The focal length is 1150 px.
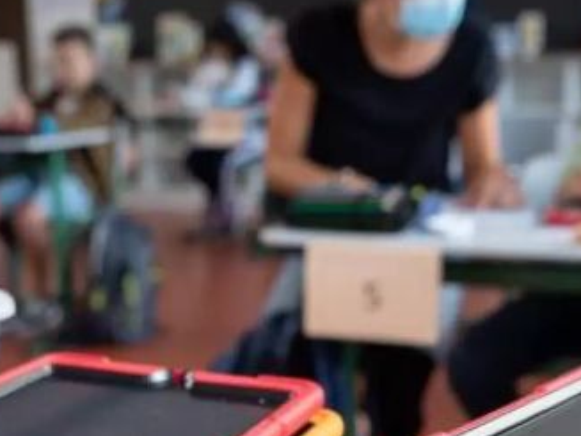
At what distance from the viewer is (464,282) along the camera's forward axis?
5.58 ft

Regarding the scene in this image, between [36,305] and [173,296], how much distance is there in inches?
23.3

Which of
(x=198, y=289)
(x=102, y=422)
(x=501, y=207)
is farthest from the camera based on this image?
(x=198, y=289)

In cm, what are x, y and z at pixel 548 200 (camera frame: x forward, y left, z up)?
(235, -50, 3)

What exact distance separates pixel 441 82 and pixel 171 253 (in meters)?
3.49

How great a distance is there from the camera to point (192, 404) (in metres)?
0.74

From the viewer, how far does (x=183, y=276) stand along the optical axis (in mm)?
4842

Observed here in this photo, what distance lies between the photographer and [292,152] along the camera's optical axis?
2118 mm

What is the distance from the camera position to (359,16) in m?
2.07

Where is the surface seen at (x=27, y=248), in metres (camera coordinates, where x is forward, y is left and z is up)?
(4.13, 0.96, -0.11)

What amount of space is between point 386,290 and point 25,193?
8.99 feet

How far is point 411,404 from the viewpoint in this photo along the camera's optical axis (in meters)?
2.13

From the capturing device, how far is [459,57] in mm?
2070

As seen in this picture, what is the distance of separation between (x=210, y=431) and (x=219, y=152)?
490cm

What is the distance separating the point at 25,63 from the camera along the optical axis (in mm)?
7570

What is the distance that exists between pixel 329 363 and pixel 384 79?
52 cm

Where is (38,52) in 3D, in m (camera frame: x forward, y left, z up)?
(7.19, 1.60, 1.05)

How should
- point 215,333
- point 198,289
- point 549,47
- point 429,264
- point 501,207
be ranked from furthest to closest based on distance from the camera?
point 549,47, point 198,289, point 215,333, point 501,207, point 429,264

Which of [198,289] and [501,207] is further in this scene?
[198,289]

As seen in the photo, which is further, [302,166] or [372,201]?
[302,166]

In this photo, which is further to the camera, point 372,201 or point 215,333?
point 215,333

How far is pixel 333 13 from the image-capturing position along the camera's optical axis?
2.09 m

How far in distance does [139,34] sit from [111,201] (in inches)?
118
